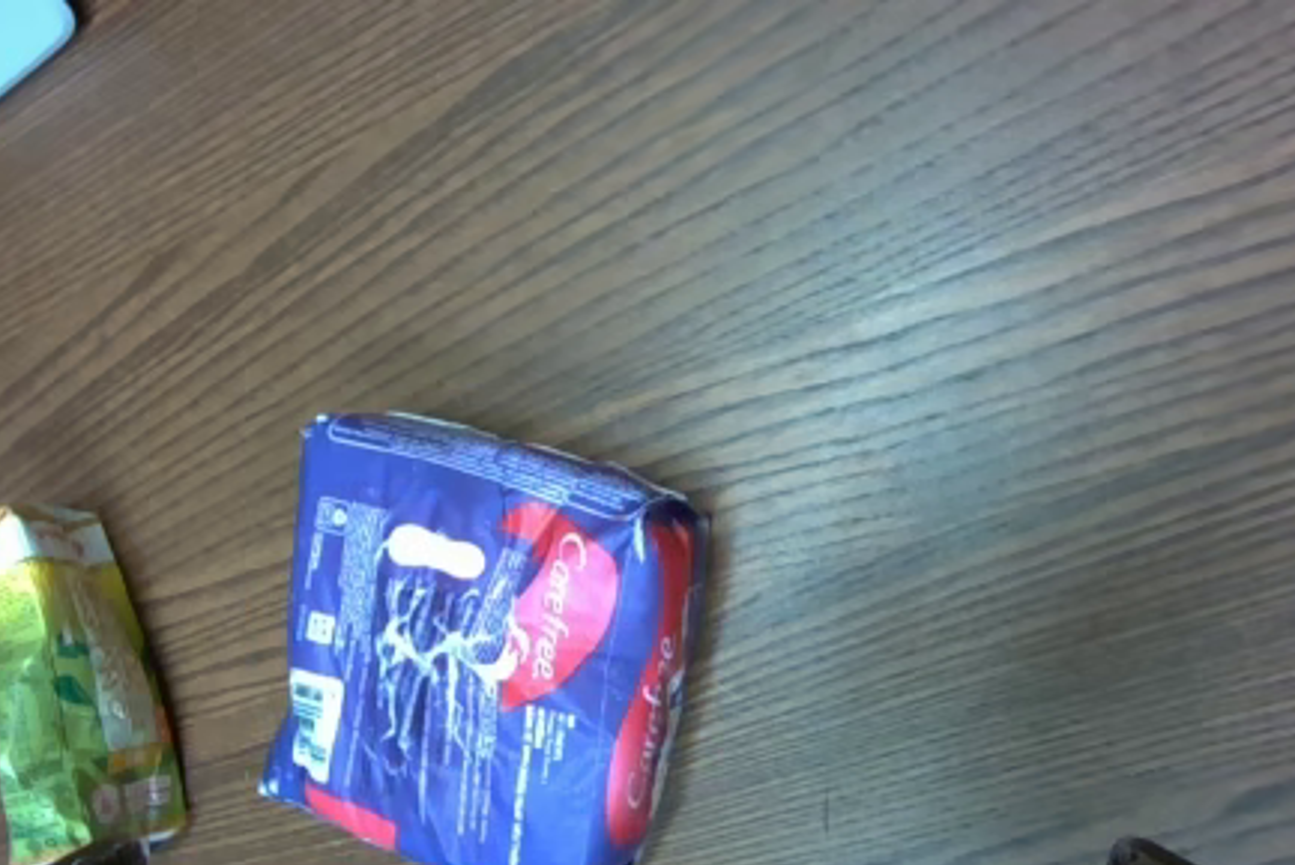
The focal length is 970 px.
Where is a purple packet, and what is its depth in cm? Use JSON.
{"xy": [497, 573], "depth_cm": 26.9}
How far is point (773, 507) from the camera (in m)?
0.304
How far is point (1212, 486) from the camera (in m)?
0.265
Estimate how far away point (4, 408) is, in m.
0.408
